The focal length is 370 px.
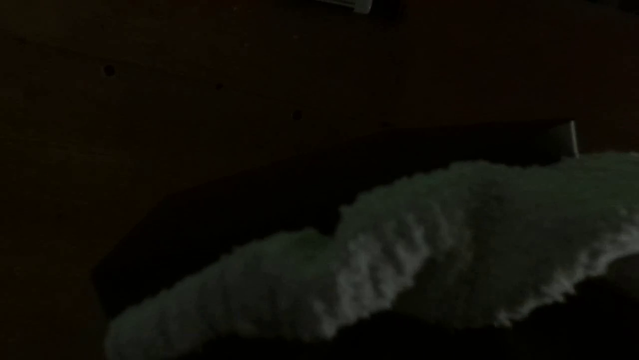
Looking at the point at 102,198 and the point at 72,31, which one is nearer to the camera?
the point at 72,31

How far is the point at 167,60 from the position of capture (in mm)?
303

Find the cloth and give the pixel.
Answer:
(384,250)

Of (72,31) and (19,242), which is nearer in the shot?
(72,31)

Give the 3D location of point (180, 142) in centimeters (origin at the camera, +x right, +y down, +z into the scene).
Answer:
(-12.2, -3.4, 31.7)

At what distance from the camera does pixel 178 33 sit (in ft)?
0.98

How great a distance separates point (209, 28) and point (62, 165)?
17.1cm

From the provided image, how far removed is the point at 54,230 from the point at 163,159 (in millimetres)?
117

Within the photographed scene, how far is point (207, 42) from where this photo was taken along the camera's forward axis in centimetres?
30.2

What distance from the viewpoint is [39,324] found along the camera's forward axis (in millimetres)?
340

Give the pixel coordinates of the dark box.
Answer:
(224, 235)

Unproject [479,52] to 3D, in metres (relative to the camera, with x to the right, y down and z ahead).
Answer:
(0.137, -0.112, 0.319)

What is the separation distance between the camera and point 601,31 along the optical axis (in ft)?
1.06

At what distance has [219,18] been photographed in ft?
0.98

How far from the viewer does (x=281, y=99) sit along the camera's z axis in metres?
0.32

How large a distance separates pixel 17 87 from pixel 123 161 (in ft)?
0.32

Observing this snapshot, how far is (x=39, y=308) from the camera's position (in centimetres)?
33.7

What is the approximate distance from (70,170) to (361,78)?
26.2cm
